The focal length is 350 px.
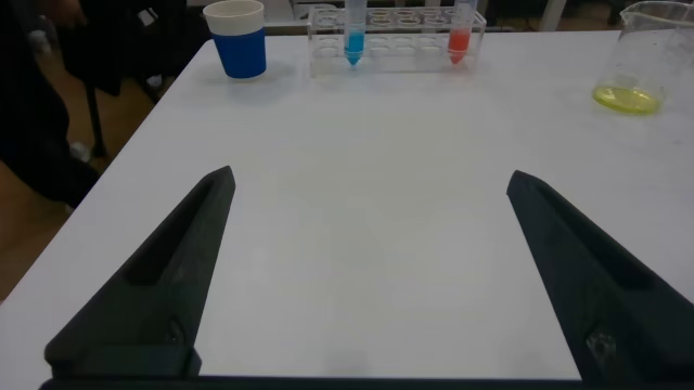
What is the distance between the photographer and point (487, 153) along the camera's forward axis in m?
0.37

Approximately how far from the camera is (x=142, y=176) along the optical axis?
349 mm

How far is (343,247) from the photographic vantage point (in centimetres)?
28.2

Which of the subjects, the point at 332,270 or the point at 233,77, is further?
the point at 233,77

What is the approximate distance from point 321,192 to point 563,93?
362 mm

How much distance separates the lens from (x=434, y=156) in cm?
36.6

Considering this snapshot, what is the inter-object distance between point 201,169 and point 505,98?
38.2cm

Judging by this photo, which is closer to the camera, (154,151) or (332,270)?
(332,270)

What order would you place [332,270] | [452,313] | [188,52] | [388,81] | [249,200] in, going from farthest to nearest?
[188,52] > [388,81] > [249,200] > [332,270] > [452,313]

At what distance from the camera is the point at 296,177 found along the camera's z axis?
34.5 cm

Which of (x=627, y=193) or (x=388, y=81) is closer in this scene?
(x=627, y=193)

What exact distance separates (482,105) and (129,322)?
450mm

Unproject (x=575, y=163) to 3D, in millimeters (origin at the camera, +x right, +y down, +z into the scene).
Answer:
(240, -31, 356)

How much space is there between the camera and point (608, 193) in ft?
1.06

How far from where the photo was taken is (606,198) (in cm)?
31.9

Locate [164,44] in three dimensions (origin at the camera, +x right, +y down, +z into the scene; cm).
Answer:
(-65.0, -54.9, 128.2)

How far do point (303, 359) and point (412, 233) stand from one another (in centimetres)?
13.1

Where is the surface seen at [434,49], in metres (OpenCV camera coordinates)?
(0.134, -0.208, 0.502)

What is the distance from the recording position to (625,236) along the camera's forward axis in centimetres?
28.6

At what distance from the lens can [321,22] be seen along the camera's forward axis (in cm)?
49.5

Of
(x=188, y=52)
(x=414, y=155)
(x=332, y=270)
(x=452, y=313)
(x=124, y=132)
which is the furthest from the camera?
(x=124, y=132)

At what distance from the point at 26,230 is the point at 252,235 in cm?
140.2

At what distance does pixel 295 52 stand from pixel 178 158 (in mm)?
294
